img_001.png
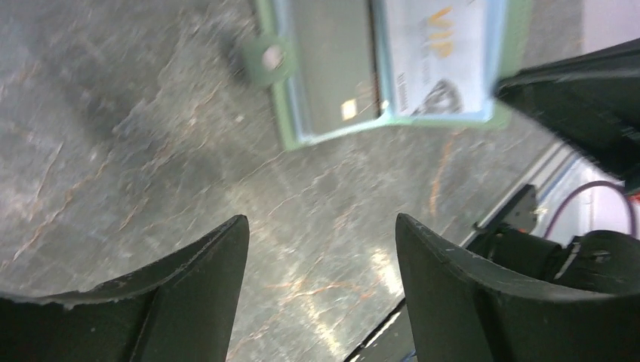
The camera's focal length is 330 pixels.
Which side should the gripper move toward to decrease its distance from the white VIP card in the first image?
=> right
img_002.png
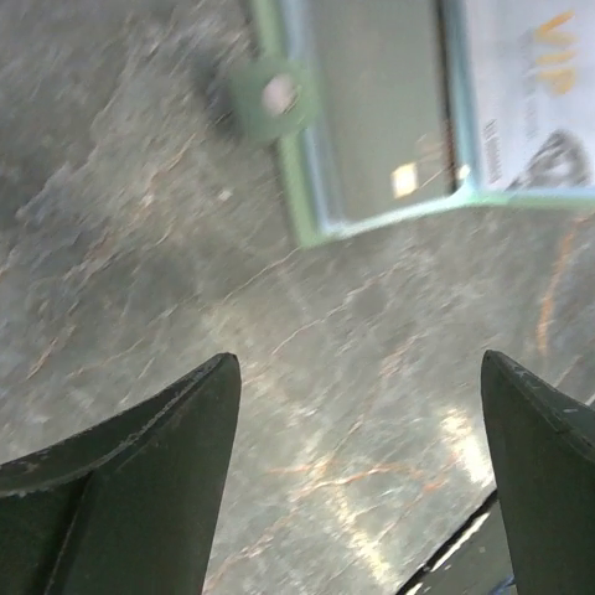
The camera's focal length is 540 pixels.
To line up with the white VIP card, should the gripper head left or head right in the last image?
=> right
